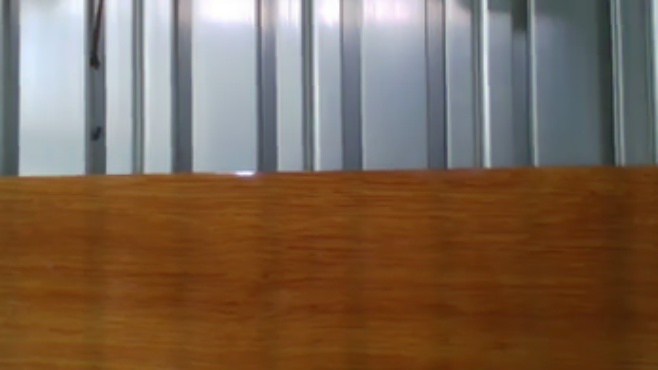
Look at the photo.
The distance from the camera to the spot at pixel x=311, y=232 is 394 mm.
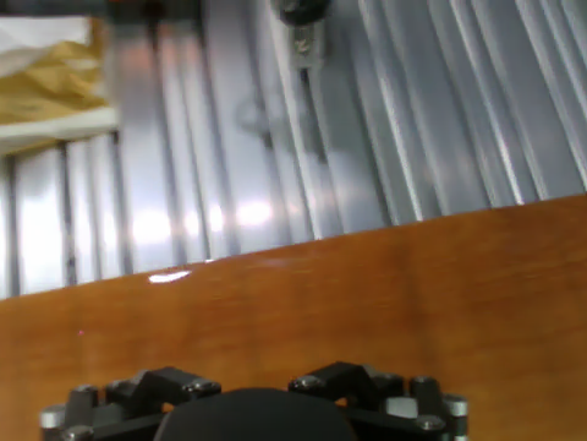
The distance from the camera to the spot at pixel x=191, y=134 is 439 mm.
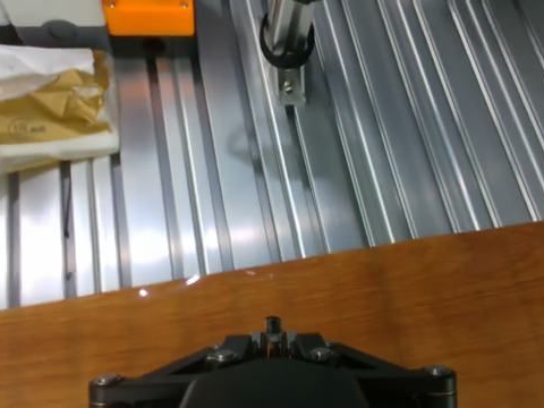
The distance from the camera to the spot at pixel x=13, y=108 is 384 mm.
